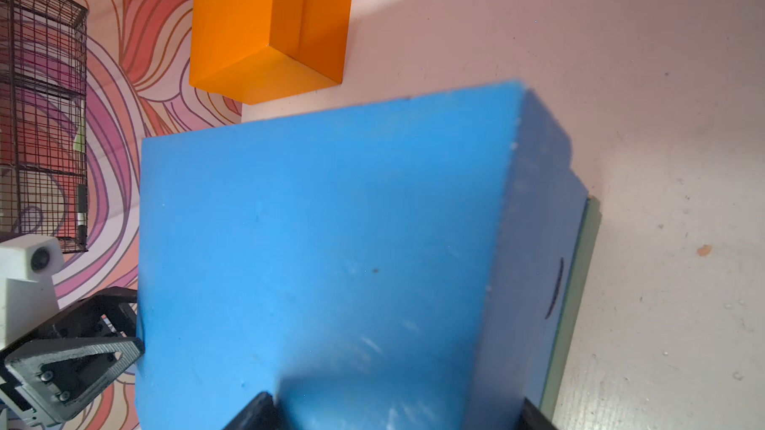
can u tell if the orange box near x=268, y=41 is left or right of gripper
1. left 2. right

1. left

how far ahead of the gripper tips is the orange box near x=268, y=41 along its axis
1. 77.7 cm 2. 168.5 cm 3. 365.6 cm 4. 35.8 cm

4. 35.8 cm

